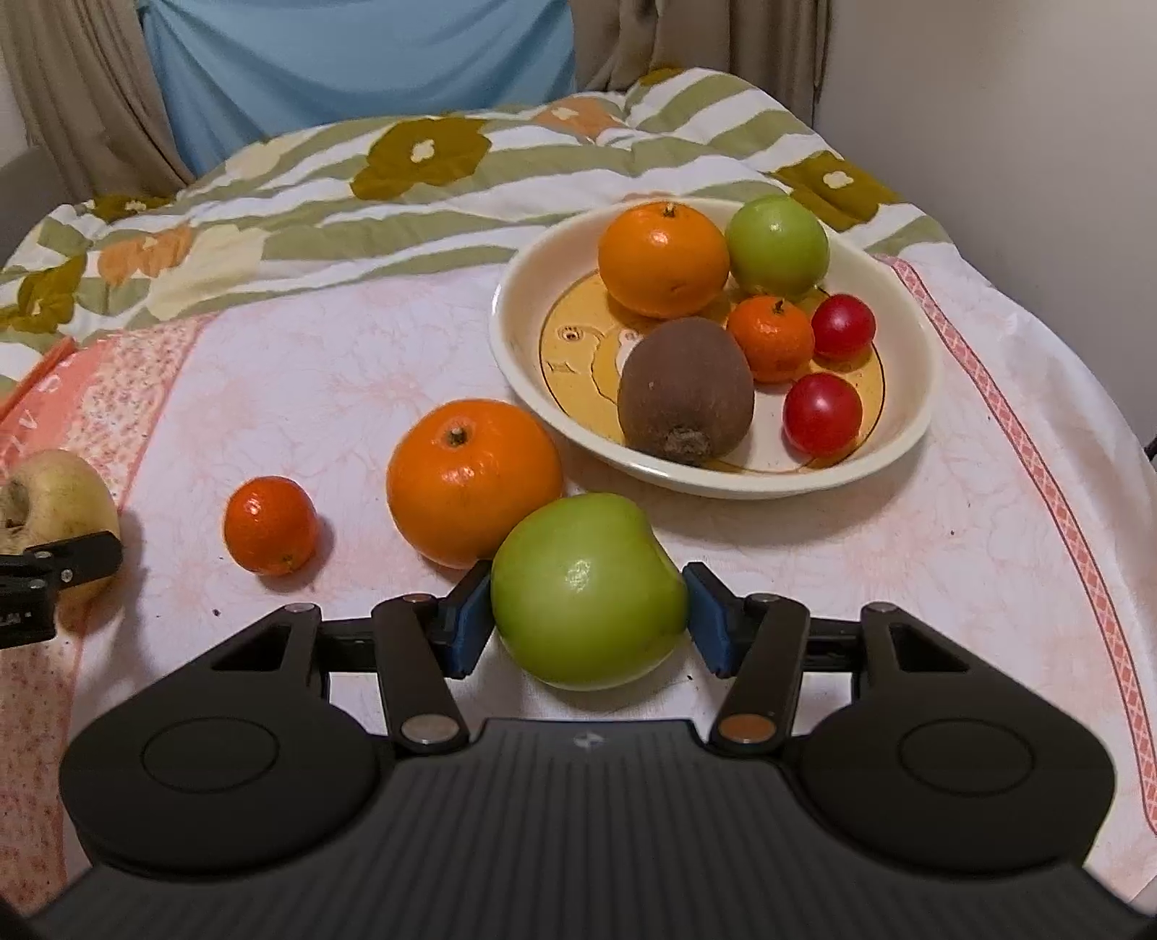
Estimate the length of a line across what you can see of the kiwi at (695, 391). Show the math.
Real size: about 4.8 cm
Edge pixels: (620, 381), (754, 400)
Size in the image = sqrt((754 - 620)^2 + (400 - 381)^2) = 135 px
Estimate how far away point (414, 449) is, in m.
0.166
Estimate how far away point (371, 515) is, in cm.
19.6
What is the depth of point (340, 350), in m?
0.259
